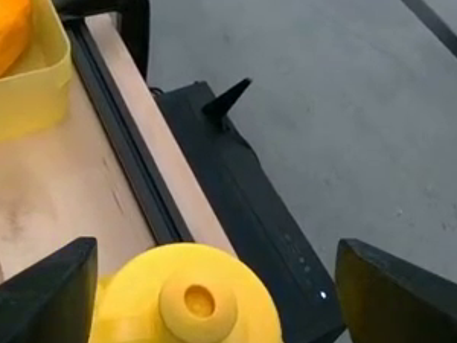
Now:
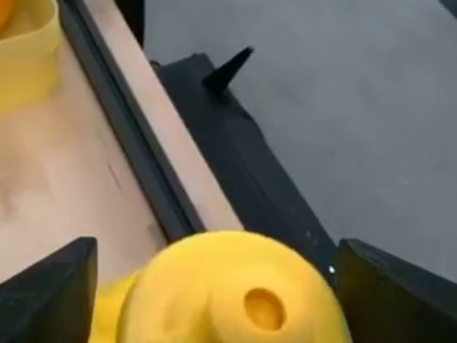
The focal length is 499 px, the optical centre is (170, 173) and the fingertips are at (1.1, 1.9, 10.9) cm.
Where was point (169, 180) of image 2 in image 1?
[167, 206]
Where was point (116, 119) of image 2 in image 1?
[120, 148]
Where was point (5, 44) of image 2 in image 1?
[20, 78]
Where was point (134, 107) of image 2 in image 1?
[137, 137]
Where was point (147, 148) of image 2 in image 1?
[147, 176]
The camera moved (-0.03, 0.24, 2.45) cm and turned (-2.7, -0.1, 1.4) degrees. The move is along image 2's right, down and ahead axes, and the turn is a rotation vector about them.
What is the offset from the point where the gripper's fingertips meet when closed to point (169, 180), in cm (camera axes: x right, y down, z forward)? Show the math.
Match in image 1: (167, 206)
Lens distortion: small
Without the rotation = (167, 206) rotated by (2.7, 0.1, -1.4) degrees = (168, 182)
Disparity in y = 182 - 180 = 2 px, too small to triangulate
Estimated depth: about 29.4 cm
Right of the camera = (x - centre x) * depth / focal length = (169 - 170) * 29.4 / 499 = -0.1 cm
Down from the camera = (y - centre y) * depth / focal length = (180 - 173) * 29.4 / 499 = 0.4 cm
From the fingertips = (right, down, depth) - fingertips = (-0.1, 0.4, 29.4) - (1.1, 1.9, 10.9) = (-1.2, -1.5, 18.5) cm
Would closing now pinch that exact spot? no
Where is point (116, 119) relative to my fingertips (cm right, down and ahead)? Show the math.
Match in image 1: (120, 148)
Lens distortion: small
Without the rotation = (120, 148) rotated by (2.7, 0.1, -1.4) degrees = (120, 126)
Disparity in y = 126 - 119 = 7 px, too small to triangulate
Estimated depth: about 32.4 cm
Right of the camera = (x - centre x) * depth / focal length = (116 - 170) * 32.4 / 499 = -3.5 cm
Down from the camera = (y - centre y) * depth / focal length = (119 - 173) * 32.4 / 499 = -3.5 cm
From the fingertips = (right, down, depth) - fingertips = (-3.5, -3.5, 32.4) - (1.1, 1.9, 10.9) = (-4.6, -5.4, 21.5) cm
Would closing now pinch that exact spot? no
